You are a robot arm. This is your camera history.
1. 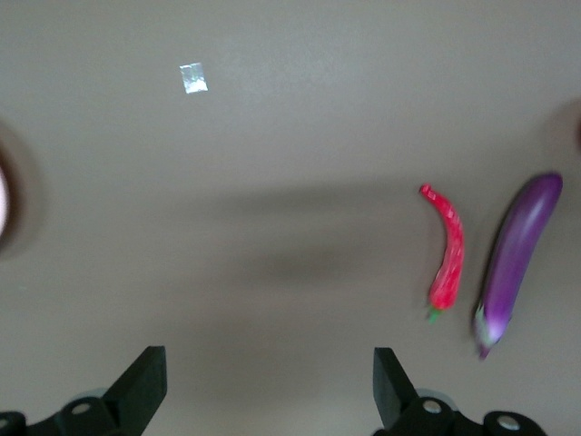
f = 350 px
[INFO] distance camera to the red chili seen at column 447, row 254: 43.1 centimetres
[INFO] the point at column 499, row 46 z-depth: 38.2 centimetres
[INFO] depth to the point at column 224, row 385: 49.5 centimetres
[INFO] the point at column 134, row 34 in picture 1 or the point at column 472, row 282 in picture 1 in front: the point at column 134, row 34 in picture 1
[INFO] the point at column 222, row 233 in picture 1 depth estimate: 43.9 centimetres
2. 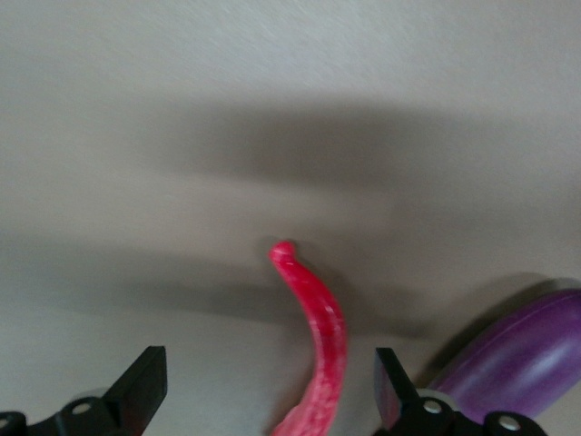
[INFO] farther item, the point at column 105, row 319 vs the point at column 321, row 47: the point at column 105, row 319
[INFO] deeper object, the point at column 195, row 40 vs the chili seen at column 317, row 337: the chili seen at column 317, row 337
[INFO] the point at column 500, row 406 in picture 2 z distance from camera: 15.7 centimetres
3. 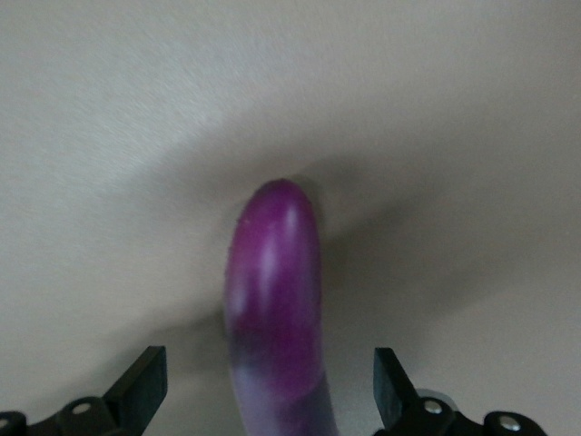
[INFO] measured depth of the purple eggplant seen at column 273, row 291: 12.7 centimetres
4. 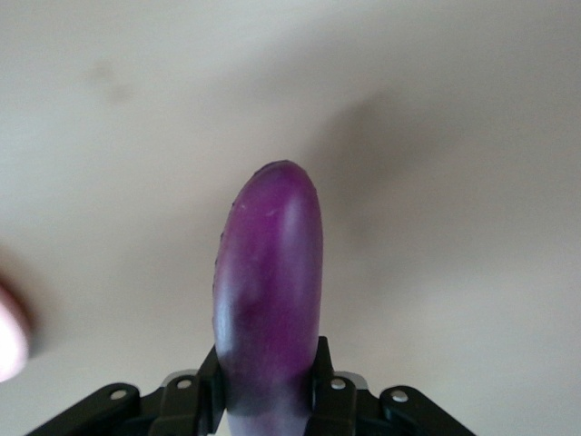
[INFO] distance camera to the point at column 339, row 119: 25.2 centimetres
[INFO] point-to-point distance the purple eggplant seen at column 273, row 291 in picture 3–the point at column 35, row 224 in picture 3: 10.6 centimetres
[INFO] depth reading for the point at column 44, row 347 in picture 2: 21.0 centimetres
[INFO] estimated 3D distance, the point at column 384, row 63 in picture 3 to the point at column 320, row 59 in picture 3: 2.8 centimetres
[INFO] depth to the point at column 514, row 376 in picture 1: 48.7 centimetres
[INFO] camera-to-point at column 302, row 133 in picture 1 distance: 40.7 centimetres
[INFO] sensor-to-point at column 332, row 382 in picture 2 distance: 18.5 centimetres
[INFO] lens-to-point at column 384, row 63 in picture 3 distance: 14.8 centimetres
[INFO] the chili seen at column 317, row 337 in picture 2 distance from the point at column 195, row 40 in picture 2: 14.7 centimetres
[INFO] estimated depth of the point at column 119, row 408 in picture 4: 10.2 centimetres
